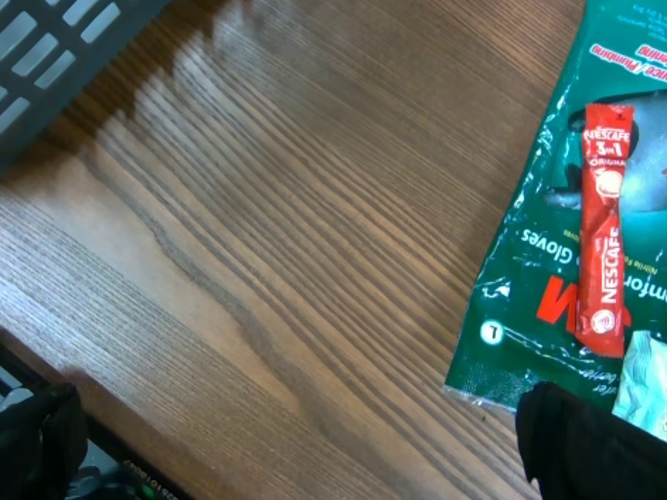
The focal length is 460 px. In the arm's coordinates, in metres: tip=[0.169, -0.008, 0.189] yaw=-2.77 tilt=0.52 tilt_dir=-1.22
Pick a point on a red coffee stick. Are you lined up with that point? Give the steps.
Red coffee stick: at (611, 118)
Where the gripper would land: (303, 318)
Gap right in the image ≈ 0.191 m
Gap up in the image ≈ 0.129 m
Image right, in the arm's axes = (cos(yaw), sin(yaw)) = (cos(-2.77), sin(-2.77)) = (-0.932, -0.363)
Image up, in the arm's axes = (-sin(yaw), cos(yaw)) = (0.363, -0.932)
Move = gap right × image right + gap up × image up = 0.191 × (-0.932, -0.363) + 0.129 × (0.363, -0.932) = (-0.131, -0.190) m
New position = tip + move = (0.169, -0.008) + (-0.131, -0.190) = (0.038, -0.198) m
Distance to move = √((-0.131)² + (-0.190)²) = 0.231 m
Lined up (within 0.02 m)? 0.231 ≥ 0.02, so no
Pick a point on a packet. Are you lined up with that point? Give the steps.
Packet: at (664, 51)
Where the gripper would land: (303, 318)
Gap right in the image ≈ 0.227 m
Gap up in the image ≈ 0.172 m
Image right, in the arm's axes = (cos(yaw), sin(yaw)) = (cos(-2.77), sin(-2.77)) = (-0.932, -0.363)
Image up, in the arm's axes = (-sin(yaw), cos(yaw)) = (0.363, -0.932)
Move = gap right × image right + gap up × image up = 0.227 × (-0.932, -0.363) + 0.172 × (0.363, -0.932) = (-0.149, -0.243) m
New position = tip + move = (0.169, -0.008) + (-0.149, -0.243) = (0.020, -0.251) m
Distance to move = √((-0.149)² + (-0.243)²) = 0.285 m
Lined up (within 0.02 m)? 0.285 ≥ 0.02, so no
